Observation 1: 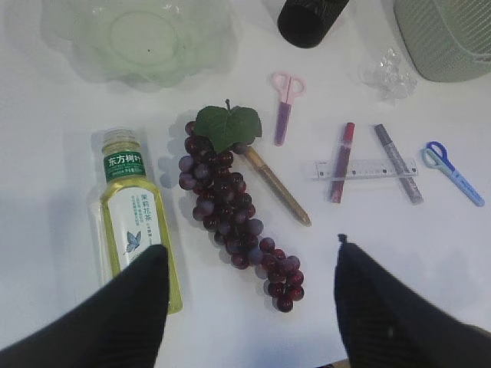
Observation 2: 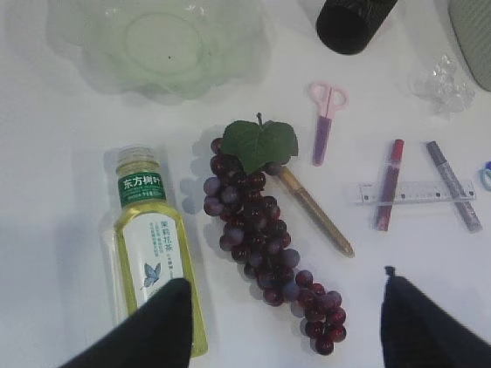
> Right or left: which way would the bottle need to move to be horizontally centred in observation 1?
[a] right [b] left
[a]
